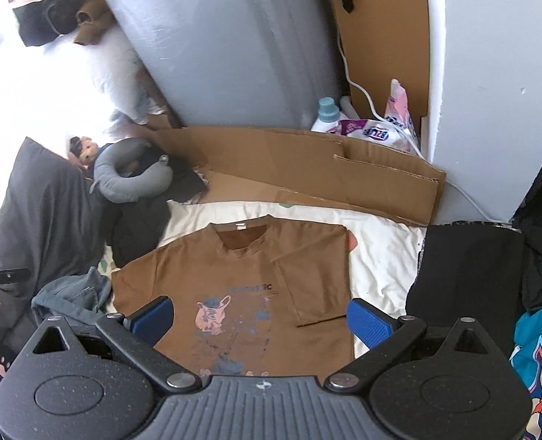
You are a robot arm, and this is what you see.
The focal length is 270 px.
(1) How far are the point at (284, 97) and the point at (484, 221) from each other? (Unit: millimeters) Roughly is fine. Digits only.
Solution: 578
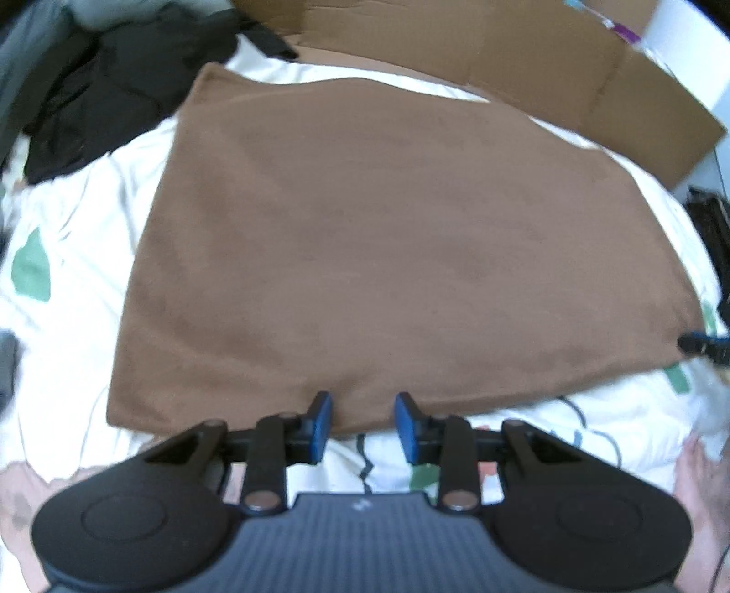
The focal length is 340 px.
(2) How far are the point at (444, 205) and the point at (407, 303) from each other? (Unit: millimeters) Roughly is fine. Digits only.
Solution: 100
